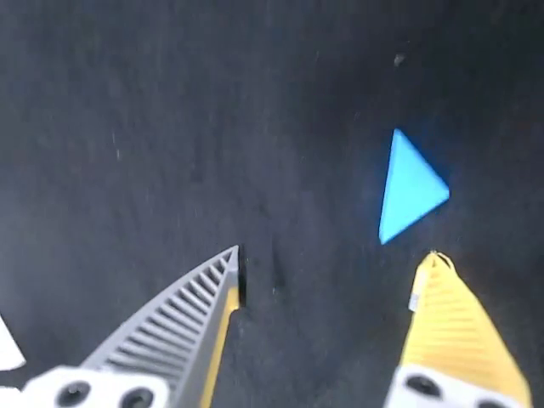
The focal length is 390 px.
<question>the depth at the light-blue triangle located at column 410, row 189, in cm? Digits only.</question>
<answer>16.0</answer>
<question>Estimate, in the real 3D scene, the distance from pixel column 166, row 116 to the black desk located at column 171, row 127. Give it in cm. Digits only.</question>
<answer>0.5</answer>
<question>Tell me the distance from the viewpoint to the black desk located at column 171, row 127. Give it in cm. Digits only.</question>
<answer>17.4</answer>
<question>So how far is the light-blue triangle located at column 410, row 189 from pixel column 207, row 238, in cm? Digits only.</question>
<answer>9.4</answer>
